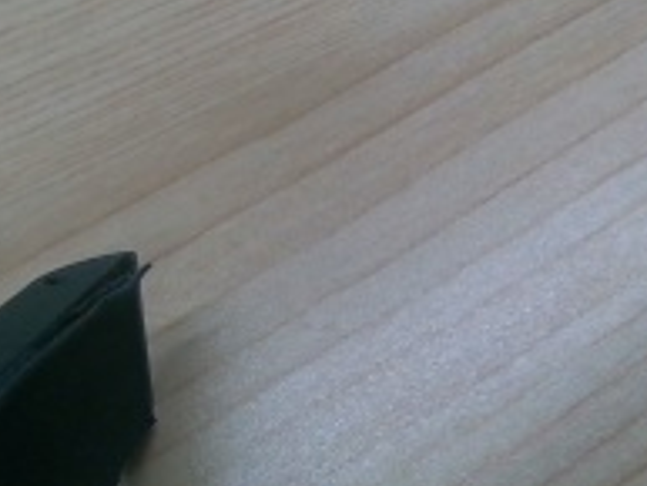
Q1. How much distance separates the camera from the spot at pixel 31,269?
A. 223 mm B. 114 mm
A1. B. 114 mm

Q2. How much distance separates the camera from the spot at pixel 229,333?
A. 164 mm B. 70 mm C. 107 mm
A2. C. 107 mm

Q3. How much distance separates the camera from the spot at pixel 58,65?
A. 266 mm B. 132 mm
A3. B. 132 mm

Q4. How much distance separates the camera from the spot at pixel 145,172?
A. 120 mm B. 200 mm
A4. A. 120 mm

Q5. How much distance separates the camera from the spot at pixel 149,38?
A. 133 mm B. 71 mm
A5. A. 133 mm

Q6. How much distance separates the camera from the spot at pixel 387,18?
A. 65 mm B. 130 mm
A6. B. 130 mm

